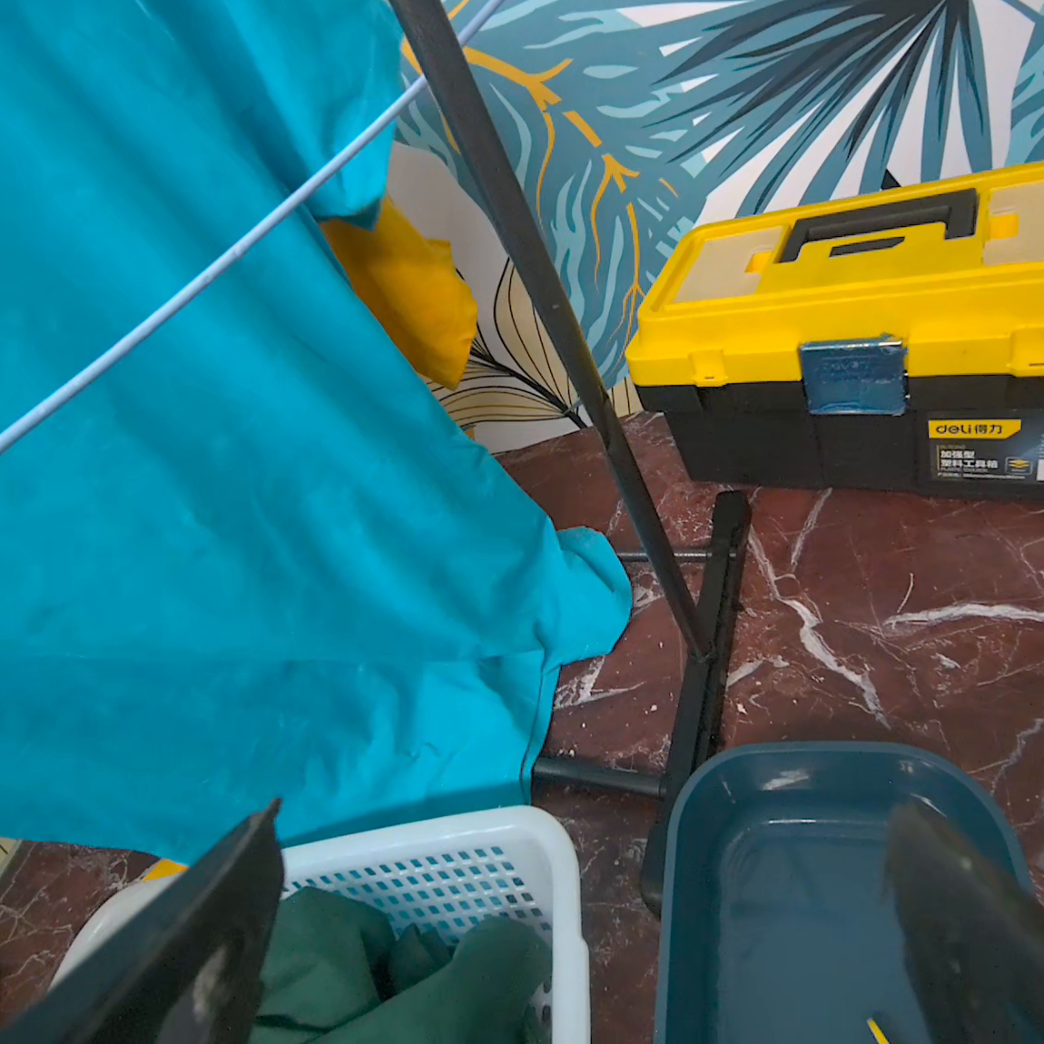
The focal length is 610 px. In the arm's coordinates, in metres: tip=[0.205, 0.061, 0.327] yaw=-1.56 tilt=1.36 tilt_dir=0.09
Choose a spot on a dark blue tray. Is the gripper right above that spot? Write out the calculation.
Dark blue tray: pixel (782, 951)
Spot straight below the gripper: below the picture
Gap right in the picture ≈ -0.008 m
Gap up in the picture ≈ 0.067 m
Picture right, in the arm's axes = (cos(yaw), sin(yaw)) = (cos(-1.56), sin(-1.56)) = (0.011, -1.000)
Picture up, in the arm's axes = (-sin(yaw), cos(yaw)) = (1.000, 0.011)
Move = gap right · picture right + gap up · picture up = -0.008 · (0.011, -1.000) + 0.067 · (1.000, 0.011) = (0.067, 0.009) m
Target = tip + move = (0.205, 0.061) + (0.067, 0.009) = (0.272, 0.070) m
Distance to move = √(0.067² + 0.009²) = 0.068 m
Lined up (within 0.02 m)? 0.068 ≥ 0.02, so no
